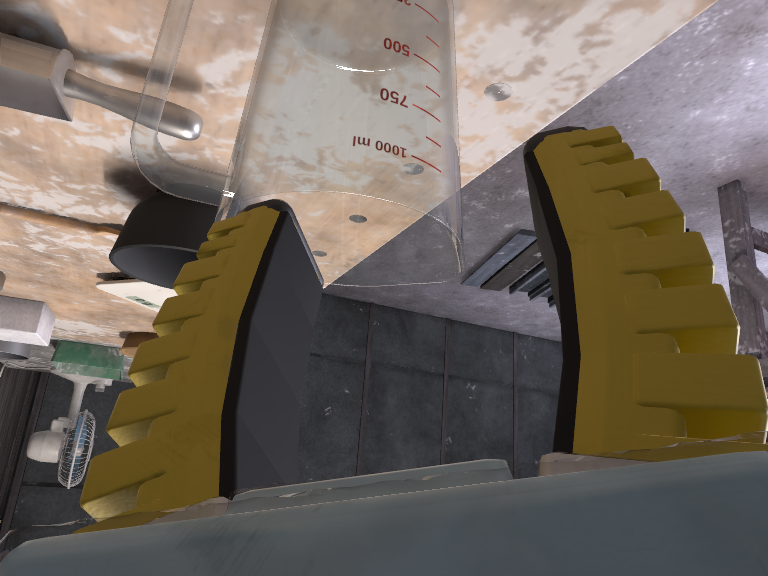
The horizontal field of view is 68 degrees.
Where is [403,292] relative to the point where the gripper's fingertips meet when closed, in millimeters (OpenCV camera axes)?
(120, 44, 3571)

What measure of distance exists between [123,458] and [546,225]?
0.259ft

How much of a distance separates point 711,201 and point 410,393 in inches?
89.73

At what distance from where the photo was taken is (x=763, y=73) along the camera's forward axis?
1.575 metres

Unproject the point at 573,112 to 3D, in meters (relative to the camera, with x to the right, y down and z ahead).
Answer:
(0.601, -0.557, 1.800)

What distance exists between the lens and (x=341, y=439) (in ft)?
11.937

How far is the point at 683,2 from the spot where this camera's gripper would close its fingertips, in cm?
26.1

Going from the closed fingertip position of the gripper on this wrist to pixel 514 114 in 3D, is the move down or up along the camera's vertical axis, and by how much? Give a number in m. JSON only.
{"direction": "up", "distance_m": 0.109}

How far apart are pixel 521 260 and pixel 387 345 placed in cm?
132.1

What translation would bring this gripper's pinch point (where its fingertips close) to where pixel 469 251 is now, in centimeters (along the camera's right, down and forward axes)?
(43.9, -17.6, 282.1)

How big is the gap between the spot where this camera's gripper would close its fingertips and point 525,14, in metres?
0.236

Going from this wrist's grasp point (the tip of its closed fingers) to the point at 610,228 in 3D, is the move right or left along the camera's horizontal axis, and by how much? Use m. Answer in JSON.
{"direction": "right", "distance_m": 0.029}

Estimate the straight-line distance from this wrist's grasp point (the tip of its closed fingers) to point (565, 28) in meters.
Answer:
0.248

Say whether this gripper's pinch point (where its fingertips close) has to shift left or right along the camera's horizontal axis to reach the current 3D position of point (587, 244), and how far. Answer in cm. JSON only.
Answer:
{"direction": "right", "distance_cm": 2.5}

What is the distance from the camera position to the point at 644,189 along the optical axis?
0.100 metres

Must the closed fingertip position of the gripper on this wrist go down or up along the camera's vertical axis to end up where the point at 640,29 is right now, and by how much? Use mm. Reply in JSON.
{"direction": "up", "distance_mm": 132}

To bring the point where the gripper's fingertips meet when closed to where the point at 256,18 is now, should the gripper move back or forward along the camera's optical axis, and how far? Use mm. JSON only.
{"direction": "forward", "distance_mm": 195}

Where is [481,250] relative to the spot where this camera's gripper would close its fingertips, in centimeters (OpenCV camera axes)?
(49.7, -17.9, 279.7)

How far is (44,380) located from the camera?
300.7 centimetres

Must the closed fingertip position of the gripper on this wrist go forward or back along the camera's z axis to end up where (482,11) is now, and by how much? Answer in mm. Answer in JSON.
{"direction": "forward", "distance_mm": 177}
